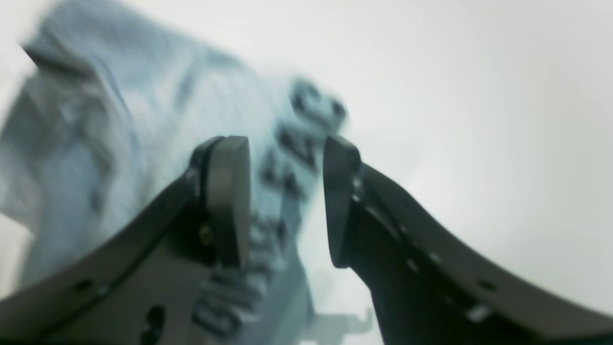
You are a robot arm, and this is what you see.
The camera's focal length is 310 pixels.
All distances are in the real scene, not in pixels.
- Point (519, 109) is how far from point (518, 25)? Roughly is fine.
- 7 cm.
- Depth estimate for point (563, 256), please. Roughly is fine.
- 23 cm.
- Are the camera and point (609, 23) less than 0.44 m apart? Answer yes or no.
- Yes.
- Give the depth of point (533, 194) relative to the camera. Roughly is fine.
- 24 cm.
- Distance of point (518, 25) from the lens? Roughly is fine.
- 25 cm.
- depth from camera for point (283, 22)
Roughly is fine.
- 25 cm.
